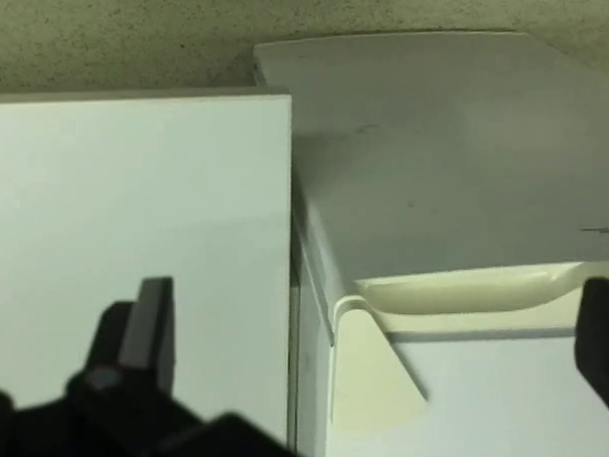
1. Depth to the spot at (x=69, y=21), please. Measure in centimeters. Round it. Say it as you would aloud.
One hundred twenty-four centimetres
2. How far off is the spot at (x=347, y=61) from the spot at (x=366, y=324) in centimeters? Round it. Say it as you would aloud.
Sixty-nine centimetres
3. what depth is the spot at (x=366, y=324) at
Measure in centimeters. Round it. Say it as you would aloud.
Fifty-five centimetres
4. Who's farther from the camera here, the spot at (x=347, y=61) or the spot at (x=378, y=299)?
The spot at (x=347, y=61)
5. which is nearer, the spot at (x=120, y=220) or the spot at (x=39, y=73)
The spot at (x=120, y=220)
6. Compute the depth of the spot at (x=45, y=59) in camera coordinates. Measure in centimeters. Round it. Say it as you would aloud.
One hundred twenty-six centimetres
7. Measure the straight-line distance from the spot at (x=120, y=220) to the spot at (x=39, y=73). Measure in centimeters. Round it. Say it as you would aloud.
Seventy-three centimetres
